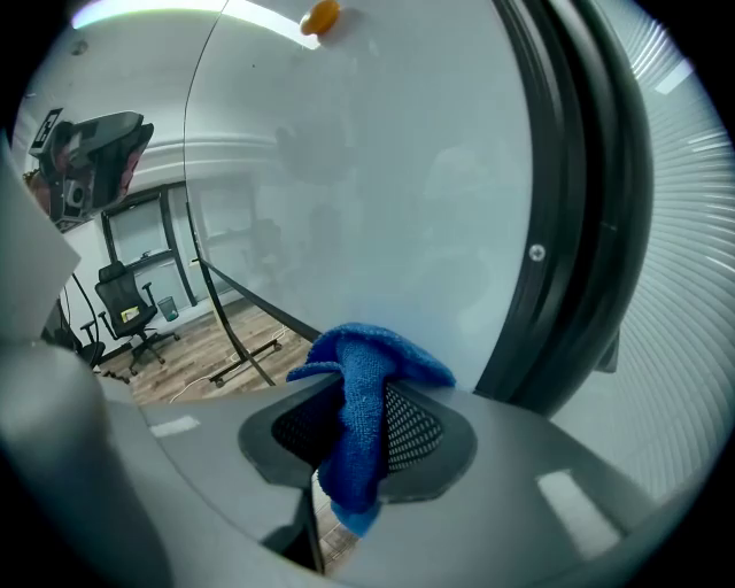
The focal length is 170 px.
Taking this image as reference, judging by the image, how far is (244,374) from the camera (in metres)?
0.956

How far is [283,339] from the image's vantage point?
1241 millimetres

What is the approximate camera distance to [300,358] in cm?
106.6

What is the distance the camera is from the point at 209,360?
105.3cm

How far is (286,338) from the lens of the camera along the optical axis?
1251mm
